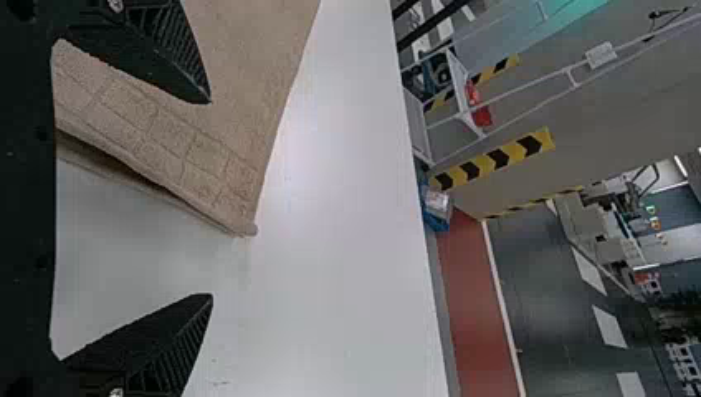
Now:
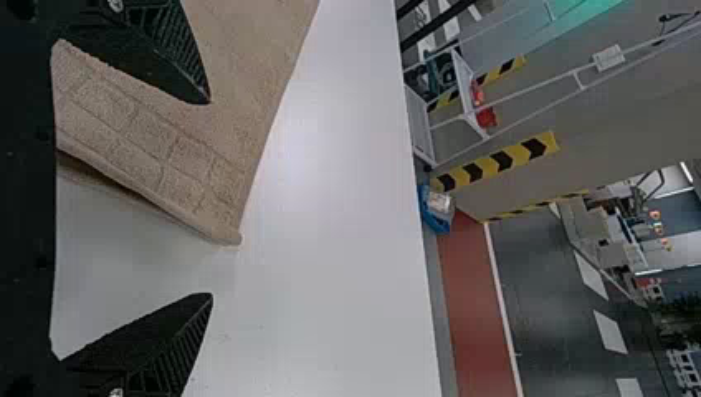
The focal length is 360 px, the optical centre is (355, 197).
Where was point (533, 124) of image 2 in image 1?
[528, 122]
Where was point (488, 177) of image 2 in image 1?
[485, 175]
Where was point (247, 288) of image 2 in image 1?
[261, 279]
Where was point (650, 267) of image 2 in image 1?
[647, 261]
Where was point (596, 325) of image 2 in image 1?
[595, 320]
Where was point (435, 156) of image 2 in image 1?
[432, 155]
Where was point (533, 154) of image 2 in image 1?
[528, 152]
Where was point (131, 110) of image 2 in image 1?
[152, 110]
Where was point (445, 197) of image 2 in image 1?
[443, 196]
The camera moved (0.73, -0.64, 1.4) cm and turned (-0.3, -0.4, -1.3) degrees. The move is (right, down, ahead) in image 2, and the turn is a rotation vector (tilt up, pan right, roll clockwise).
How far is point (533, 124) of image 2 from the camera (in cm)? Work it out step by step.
Same point in image 1: (528, 122)
Lens distortion: small
Corrected for the turn = (528, 122) rotated by (0.3, 0.4, 1.3) degrees = (533, 124)
Parallax in x = 533 - 533 = 0 px, too small to triangulate
Depth ~ 207.4 cm
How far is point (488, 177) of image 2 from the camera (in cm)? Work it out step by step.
Same point in image 1: (485, 175)
Lens distortion: small
Corrected for the turn = (485, 175) rotated by (0.3, 0.4, 1.3) degrees = (488, 176)
Parallax in y = 176 - 177 = -1 px, too small to triangulate
Depth ~ 228.0 cm
